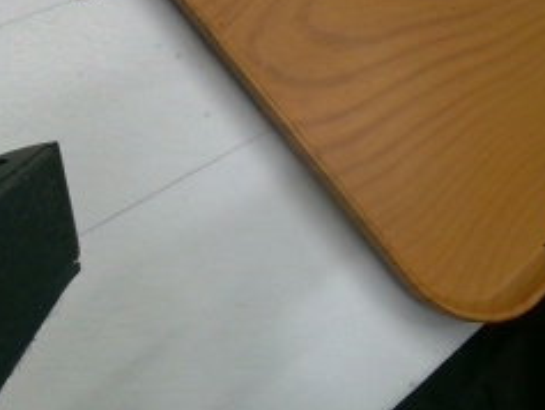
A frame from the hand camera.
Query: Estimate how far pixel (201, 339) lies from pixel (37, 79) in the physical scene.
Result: 11.4 centimetres
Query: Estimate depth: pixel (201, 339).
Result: 16.1 centimetres
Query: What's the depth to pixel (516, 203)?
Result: 20.1 centimetres
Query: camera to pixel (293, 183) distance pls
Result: 19.1 centimetres
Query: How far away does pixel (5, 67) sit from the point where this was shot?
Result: 18.7 centimetres
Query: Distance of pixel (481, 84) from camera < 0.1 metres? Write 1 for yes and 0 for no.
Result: 0
